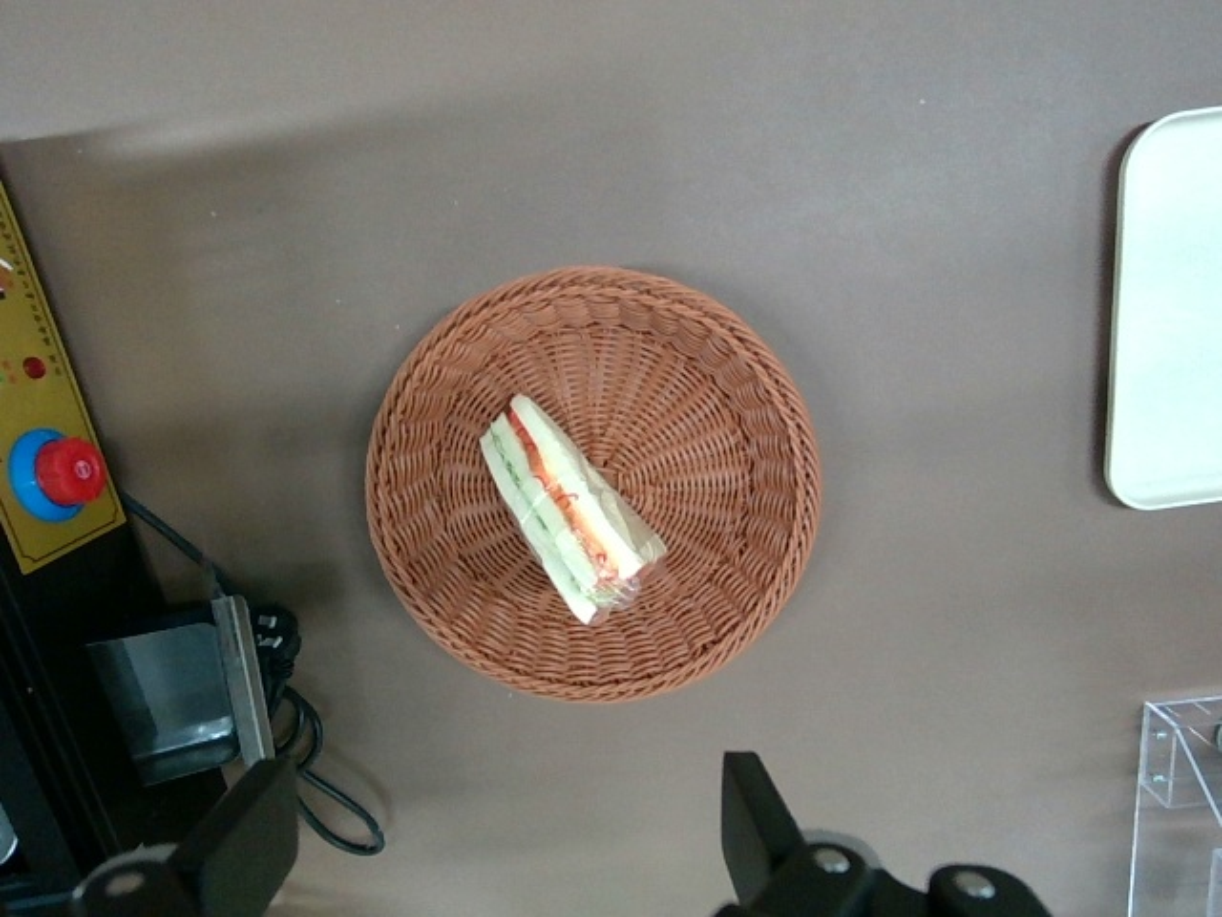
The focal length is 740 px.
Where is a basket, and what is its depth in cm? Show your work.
Location: (736, 572)
Edge pixels: (365, 485), (820, 485)
Apparent size = 820 - 365 = 455 px
Actual size: about 29.3 cm
Distance from the camera = focal length * actual size / apparent size = 740 * 29.3 / 455 = 47.7 cm
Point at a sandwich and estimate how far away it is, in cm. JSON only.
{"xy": [568, 509], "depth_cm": 44.1}
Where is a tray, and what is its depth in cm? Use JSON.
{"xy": [1169, 323], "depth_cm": 50.3}
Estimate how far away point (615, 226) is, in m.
0.49
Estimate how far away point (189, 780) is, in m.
0.53
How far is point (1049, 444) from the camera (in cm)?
52.8
